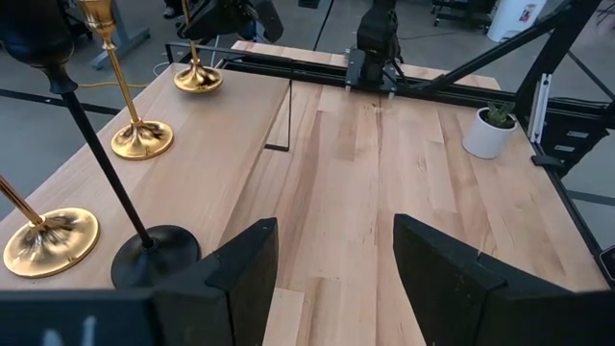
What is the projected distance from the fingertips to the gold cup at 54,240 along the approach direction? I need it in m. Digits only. 0.130
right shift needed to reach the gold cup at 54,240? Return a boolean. false
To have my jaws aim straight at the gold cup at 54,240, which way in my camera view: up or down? down
